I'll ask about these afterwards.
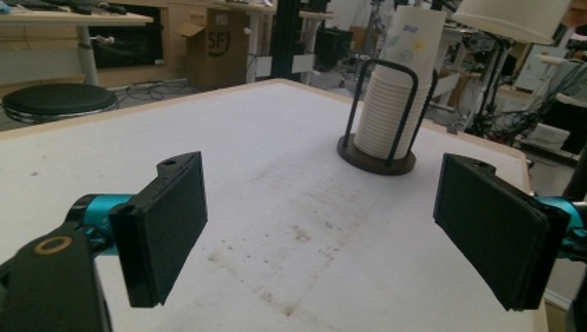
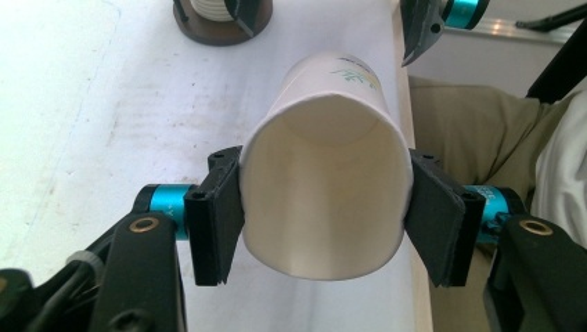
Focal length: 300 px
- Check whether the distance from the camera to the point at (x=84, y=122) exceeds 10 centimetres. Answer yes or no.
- yes
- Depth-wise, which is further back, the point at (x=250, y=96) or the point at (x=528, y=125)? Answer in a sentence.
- The point at (x=528, y=125) lies farther out.
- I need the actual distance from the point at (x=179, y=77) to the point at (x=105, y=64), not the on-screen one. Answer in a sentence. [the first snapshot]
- It comes to 64 centimetres.
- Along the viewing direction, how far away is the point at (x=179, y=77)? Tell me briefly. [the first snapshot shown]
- About 281 centimetres from the camera.
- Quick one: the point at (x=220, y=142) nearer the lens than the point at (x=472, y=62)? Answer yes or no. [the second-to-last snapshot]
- yes
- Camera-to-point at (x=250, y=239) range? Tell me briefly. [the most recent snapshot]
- Estimated at 10 centimetres.
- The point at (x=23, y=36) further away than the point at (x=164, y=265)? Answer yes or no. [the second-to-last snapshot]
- yes
